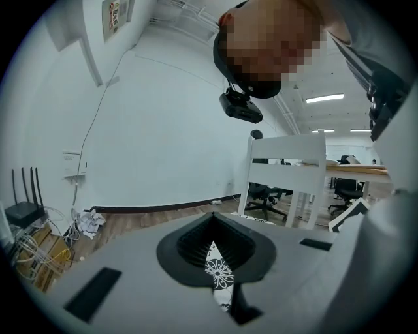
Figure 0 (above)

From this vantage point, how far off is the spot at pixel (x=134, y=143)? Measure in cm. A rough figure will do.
about 87 centimetres
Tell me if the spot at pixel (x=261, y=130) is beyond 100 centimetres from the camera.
yep
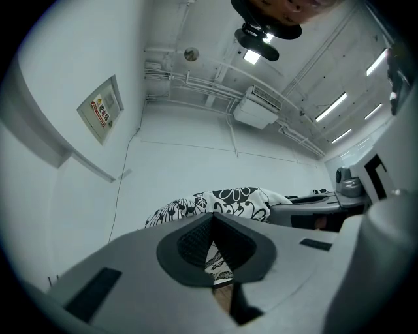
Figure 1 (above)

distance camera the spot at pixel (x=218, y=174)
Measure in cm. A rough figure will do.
about 137 centimetres
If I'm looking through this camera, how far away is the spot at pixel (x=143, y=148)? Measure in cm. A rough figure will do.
about 118 centimetres
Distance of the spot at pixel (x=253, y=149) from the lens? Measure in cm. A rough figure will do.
about 184 centimetres
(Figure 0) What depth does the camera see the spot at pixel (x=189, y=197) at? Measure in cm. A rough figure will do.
about 129 centimetres
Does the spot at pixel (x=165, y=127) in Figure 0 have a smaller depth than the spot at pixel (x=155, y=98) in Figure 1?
yep
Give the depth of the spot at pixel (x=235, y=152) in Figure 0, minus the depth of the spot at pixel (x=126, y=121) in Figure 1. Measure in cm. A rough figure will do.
70 centimetres
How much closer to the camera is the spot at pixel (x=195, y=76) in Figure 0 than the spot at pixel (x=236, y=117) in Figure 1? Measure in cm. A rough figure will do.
66 centimetres
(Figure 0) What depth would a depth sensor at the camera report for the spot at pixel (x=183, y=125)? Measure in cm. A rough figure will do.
about 116 centimetres
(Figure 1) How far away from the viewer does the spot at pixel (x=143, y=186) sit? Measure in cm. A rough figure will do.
about 101 centimetres
